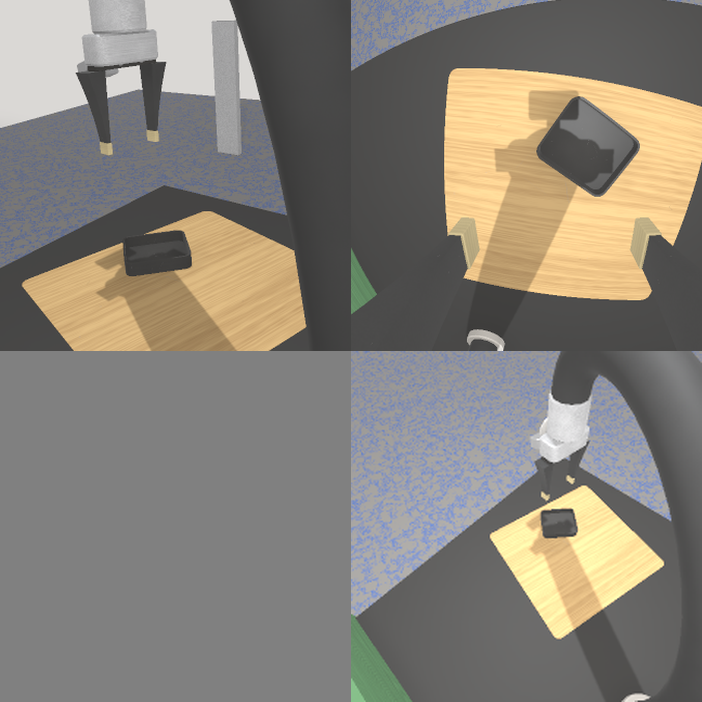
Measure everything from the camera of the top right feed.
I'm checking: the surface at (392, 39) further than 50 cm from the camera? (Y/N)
Y

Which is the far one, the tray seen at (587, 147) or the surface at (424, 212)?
surface at (424, 212)

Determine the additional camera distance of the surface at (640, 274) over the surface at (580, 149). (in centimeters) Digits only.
4.6

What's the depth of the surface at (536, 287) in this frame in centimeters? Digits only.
36.3

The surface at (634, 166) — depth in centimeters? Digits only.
27.7

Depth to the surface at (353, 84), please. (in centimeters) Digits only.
30.8

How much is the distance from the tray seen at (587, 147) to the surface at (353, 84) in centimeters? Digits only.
41.4

